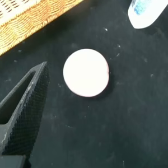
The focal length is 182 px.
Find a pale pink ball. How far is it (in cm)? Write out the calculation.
Pixel: (86, 72)
Opposite edges: (85, 48), (85, 97)
Size in pixels = 97 - 48 = 49 px
Actual size ≈ 6.8 cm
Depth = focal length * actual size / size in pixels = 182 * 6.8 / 49 = 25.3 cm
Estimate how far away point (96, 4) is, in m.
0.326
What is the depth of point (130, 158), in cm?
25.8
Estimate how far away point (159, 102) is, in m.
0.288
